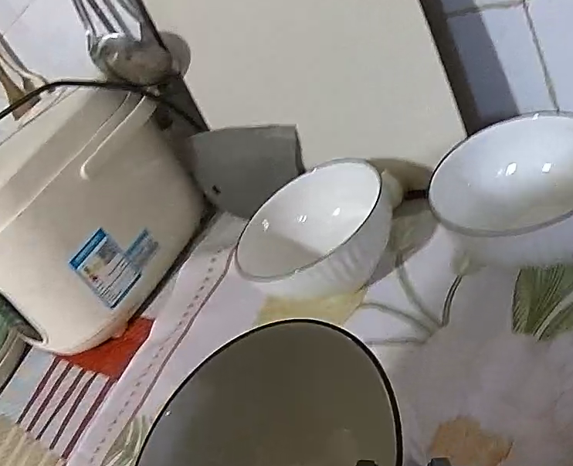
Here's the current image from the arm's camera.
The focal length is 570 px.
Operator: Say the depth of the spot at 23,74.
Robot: 763 mm
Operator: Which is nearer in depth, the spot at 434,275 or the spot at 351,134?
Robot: the spot at 434,275
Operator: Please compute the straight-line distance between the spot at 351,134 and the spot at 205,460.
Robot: 328 mm
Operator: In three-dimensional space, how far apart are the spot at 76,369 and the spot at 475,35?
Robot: 488 mm
